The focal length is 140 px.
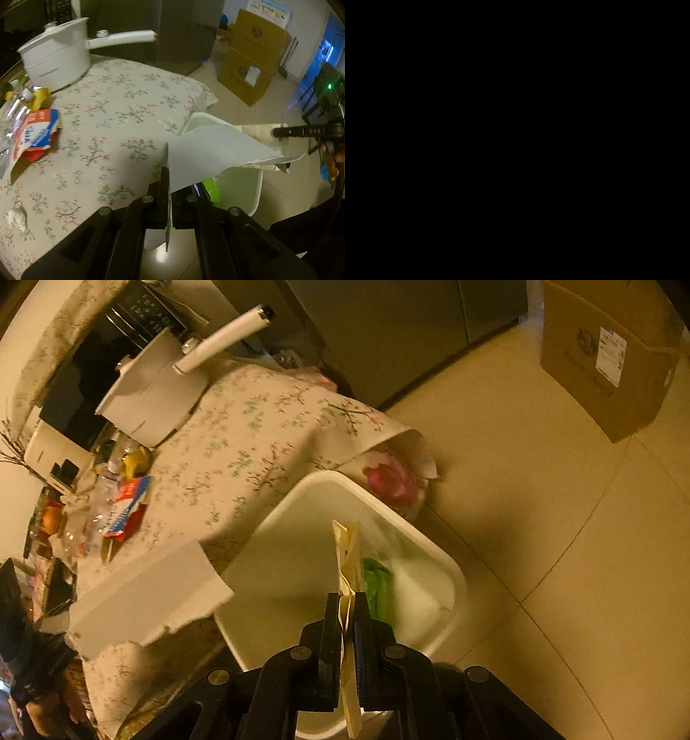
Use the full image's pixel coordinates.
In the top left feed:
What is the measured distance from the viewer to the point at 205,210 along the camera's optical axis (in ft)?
0.229

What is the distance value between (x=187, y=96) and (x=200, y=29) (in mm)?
662

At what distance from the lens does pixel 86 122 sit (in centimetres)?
23.3

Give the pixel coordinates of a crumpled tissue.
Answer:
[16,217]

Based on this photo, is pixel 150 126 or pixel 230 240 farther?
pixel 150 126

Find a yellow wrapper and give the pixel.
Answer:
(40,96)

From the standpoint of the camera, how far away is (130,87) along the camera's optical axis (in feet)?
0.998

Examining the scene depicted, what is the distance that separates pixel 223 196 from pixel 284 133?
0.831 ft

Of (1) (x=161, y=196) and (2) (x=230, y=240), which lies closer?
(2) (x=230, y=240)

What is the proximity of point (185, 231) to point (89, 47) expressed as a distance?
673 millimetres

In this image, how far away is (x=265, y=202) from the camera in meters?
0.493

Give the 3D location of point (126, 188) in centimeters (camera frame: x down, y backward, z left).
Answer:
(7.0, -18.0, 6.4)

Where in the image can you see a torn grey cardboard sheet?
(209,151)

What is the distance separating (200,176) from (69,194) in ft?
0.640

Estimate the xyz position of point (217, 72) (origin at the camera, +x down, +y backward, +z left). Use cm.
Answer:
(-57.9, -105.1, -39.5)

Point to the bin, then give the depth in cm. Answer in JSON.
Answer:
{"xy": [254, 198], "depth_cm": 24.7}

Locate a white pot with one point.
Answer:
(56, 58)

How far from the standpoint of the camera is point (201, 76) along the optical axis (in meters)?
0.956

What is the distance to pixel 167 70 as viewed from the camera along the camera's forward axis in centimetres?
62.1

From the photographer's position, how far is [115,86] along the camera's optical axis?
30.3cm

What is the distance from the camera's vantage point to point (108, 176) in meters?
0.185

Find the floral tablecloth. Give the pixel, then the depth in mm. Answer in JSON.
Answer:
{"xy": [121, 121], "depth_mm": 244}

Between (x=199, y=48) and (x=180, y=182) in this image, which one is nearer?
(x=180, y=182)
